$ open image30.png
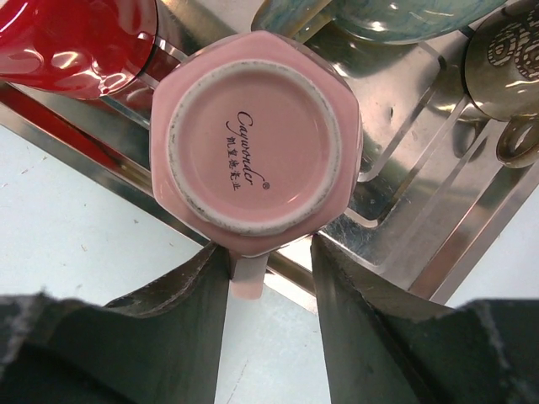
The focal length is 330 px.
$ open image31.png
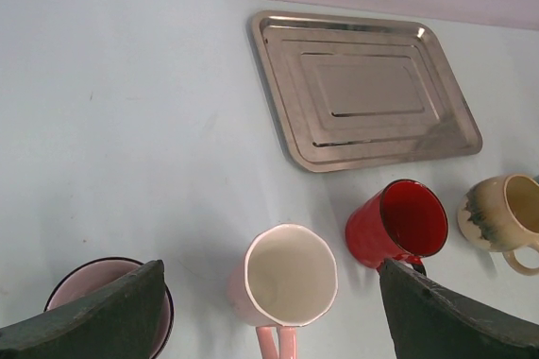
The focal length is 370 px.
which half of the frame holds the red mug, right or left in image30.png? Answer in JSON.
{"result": "left"}

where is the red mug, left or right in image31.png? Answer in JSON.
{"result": "right"}

